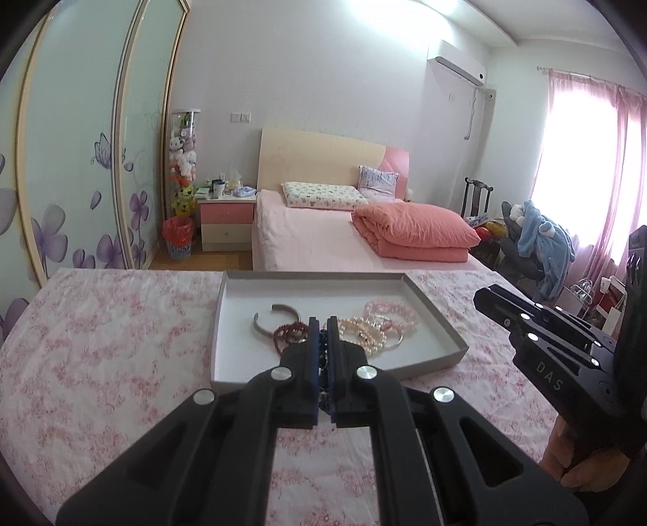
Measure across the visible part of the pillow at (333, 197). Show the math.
True span ≈ 66.2 cm
Edges: (283, 194), (366, 199)
Span in the image = √((366 - 283)² + (199 - 194)²) = 83 px
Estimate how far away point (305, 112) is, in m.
1.908
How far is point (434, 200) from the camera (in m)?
2.741
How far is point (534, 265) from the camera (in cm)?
143.7
